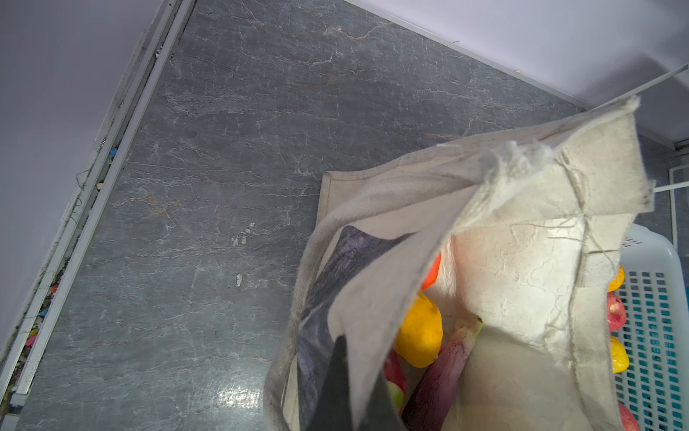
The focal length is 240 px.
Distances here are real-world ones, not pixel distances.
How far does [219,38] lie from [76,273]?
13.56 inches

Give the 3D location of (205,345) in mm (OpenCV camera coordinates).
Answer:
(-172, 148, 289)

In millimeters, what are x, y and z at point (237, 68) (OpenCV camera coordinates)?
(-169, -204, 365)

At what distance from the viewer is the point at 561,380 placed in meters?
0.249

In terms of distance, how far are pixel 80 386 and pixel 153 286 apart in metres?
0.107

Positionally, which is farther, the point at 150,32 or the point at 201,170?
the point at 150,32

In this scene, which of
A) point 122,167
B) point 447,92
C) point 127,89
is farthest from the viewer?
point 447,92

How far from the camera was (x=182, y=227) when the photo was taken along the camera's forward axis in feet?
1.008

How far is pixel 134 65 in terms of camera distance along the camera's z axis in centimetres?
36.6

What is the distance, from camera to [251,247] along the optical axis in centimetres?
32.2

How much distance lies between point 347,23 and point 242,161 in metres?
0.301

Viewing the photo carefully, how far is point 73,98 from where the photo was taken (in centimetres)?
29.6

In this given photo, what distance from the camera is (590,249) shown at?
8.99 inches

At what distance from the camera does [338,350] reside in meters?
0.077

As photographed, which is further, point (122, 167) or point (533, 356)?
point (122, 167)

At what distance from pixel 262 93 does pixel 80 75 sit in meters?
0.213

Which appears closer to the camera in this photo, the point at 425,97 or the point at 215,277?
the point at 215,277

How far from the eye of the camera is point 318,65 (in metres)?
0.400

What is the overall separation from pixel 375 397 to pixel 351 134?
0.365 m

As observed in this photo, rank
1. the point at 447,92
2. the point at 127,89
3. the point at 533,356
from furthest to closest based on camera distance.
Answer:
the point at 447,92, the point at 127,89, the point at 533,356

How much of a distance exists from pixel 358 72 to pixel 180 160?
0.305 metres

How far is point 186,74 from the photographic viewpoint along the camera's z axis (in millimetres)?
345

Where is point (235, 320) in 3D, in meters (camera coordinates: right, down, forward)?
(-0.141, 0.126, 0.302)
